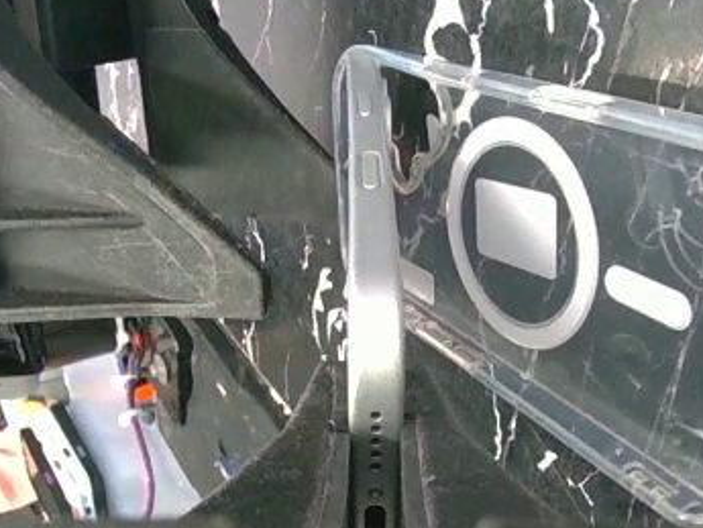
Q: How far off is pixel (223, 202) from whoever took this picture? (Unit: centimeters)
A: Roughly 27.4cm from the viewpoint.
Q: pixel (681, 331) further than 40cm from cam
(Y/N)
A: N
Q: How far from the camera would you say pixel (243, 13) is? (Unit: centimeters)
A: Roughly 30.8cm.
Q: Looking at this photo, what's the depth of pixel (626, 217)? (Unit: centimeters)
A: I'd say 17.0cm.
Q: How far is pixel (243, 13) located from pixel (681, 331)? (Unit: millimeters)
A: Close to 212mm.
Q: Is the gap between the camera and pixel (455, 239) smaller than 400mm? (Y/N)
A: Y
